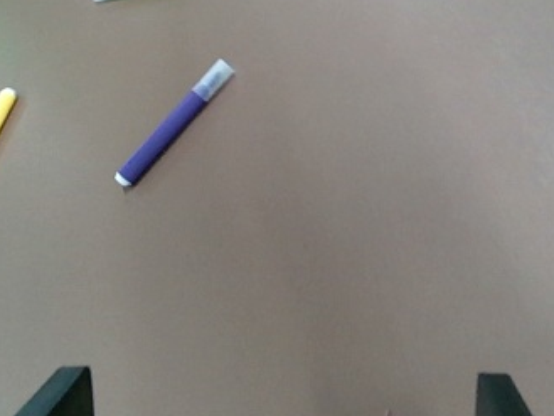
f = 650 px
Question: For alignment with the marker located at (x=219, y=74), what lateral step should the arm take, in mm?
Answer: left 80 mm

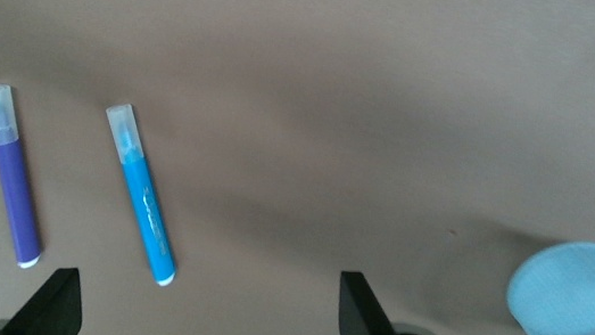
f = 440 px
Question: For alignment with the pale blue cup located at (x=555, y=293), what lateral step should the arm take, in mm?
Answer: right 231 mm

